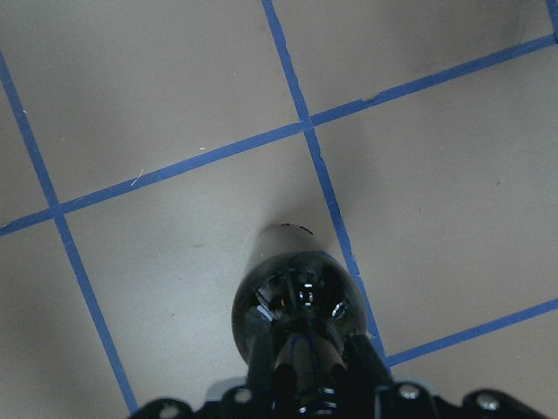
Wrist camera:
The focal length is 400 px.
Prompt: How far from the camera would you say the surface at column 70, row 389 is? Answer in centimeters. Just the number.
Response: 38.5

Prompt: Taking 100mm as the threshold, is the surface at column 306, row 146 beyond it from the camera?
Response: yes

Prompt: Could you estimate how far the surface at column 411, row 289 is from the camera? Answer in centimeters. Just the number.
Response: 38.3

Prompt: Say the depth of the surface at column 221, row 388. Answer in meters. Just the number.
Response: 0.389

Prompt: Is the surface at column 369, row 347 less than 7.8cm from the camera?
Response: no

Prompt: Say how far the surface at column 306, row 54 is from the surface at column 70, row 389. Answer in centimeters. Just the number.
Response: 38.6

